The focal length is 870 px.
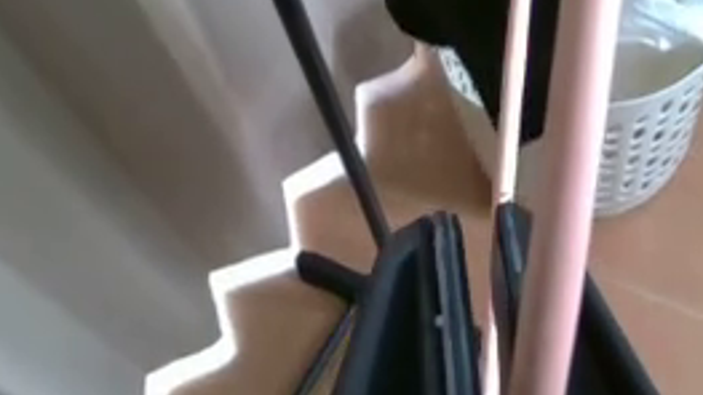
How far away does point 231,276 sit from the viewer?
1.302m

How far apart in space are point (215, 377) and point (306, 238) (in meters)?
0.254

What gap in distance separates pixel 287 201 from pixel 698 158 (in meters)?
0.629

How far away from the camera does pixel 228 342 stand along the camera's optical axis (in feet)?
4.258

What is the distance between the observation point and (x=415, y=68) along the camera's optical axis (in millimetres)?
1508

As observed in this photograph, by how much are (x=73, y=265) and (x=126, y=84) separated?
21.2 centimetres

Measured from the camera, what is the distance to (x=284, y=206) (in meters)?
1.346

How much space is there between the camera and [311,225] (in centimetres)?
137.2

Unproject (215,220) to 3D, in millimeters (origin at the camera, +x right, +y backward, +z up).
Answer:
(-182, -1200, -34)

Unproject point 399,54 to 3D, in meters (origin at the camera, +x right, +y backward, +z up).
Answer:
(0.084, -1.496, 0.237)

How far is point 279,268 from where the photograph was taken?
1.346 metres

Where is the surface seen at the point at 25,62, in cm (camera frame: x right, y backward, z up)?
(-30.1, -84.5, 12.3)

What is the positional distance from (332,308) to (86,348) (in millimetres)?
374

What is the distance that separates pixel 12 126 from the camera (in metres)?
0.858

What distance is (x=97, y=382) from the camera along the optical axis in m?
1.088

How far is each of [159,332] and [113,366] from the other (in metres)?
0.081

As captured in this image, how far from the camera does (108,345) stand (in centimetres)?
110.1
